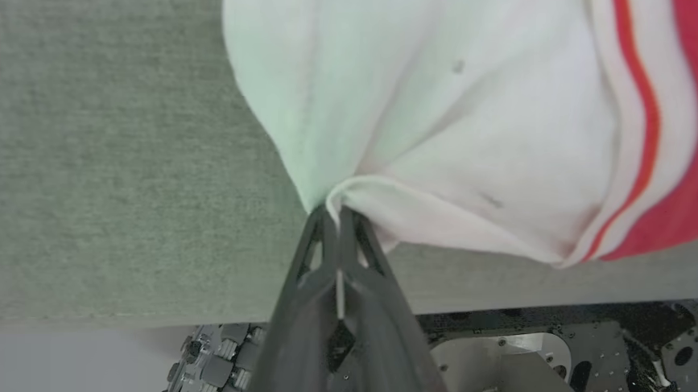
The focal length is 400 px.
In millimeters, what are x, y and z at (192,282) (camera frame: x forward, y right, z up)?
(119, -46, -26)

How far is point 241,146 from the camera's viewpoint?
0.318ft

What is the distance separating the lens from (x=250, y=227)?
11.1 cm

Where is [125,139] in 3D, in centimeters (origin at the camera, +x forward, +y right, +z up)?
(9.5, -5.4, 1.4)

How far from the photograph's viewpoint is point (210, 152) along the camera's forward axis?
98 mm

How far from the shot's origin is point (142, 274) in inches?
4.59

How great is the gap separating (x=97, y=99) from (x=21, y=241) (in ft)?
0.168

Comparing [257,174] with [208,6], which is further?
[257,174]

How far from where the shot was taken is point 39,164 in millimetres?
97

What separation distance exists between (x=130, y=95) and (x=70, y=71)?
0.014 metres

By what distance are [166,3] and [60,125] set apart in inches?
1.60

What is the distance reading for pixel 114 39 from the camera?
82 millimetres

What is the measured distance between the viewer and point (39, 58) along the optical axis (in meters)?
0.083

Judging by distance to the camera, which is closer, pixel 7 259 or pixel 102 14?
pixel 102 14

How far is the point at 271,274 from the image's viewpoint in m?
0.121

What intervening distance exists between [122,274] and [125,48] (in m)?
0.066

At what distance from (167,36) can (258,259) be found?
2.55 inches

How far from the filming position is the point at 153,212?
10.6cm

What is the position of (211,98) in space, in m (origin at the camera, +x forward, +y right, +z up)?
(0.090, -0.032, 0.023)

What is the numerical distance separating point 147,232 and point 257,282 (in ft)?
0.113
